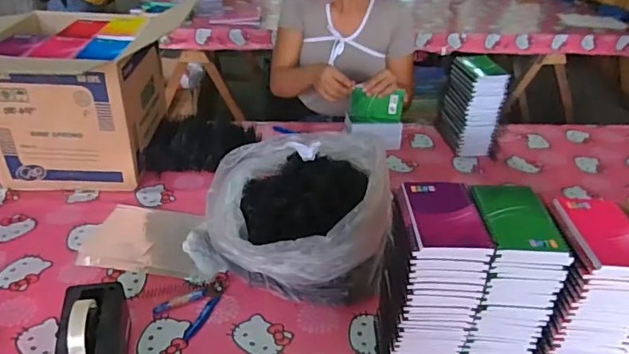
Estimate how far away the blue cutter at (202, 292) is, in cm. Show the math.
Opposite edges: (153, 314), (227, 274)
Real span across the line of sight ≈ 13.6 cm
Apparent span = √((227 - 153)² + (314 - 274)²) = 84 px
Focal length ≈ 500 px
Distance = focal length × real span / apparent span = 500 × 13.6 / 84 = 81.0 cm
